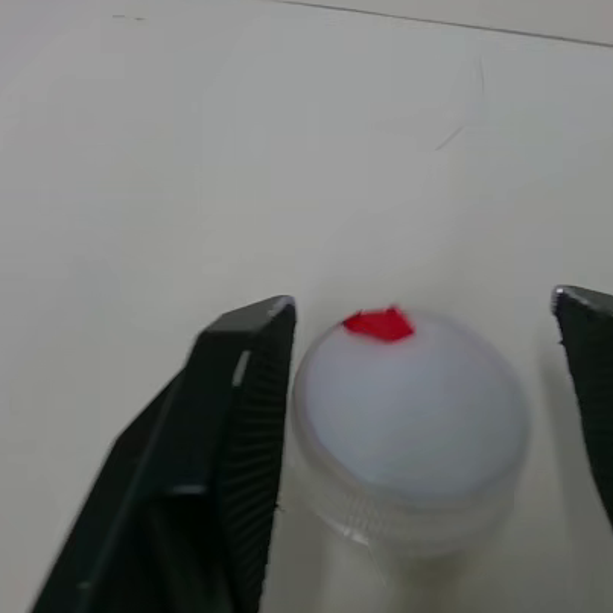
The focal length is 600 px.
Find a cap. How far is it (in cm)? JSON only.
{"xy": [406, 423], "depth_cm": 8.8}
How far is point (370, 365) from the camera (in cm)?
9.4
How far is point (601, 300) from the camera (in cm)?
9.1
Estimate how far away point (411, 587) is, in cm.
8.9
